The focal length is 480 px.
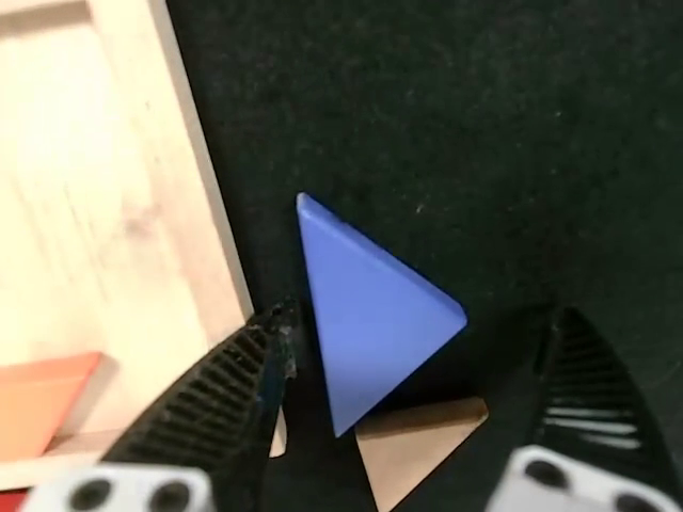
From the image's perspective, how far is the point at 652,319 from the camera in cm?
13.0

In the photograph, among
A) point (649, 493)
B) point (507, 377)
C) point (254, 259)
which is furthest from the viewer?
point (507, 377)

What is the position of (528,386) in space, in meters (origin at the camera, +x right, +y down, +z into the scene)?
(0.055, 0.039, 0.139)

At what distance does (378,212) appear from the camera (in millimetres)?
112

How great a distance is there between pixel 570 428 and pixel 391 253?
0.172 ft

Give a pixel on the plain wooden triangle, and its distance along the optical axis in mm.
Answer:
(410, 452), 134 mm

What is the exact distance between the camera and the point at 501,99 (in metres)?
0.103

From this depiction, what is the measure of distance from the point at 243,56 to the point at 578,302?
101mm

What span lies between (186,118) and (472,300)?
81mm

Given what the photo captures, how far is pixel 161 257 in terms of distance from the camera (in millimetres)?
113

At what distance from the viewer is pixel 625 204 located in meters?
0.115

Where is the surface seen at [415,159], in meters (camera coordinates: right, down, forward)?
(0.018, -0.020, 0.107)

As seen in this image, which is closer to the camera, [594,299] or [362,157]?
[362,157]

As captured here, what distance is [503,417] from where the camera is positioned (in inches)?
5.67

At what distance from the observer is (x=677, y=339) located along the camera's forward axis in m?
0.134

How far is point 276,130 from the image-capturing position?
0.103 m

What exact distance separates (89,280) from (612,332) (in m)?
0.135

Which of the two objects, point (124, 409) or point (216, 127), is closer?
point (216, 127)
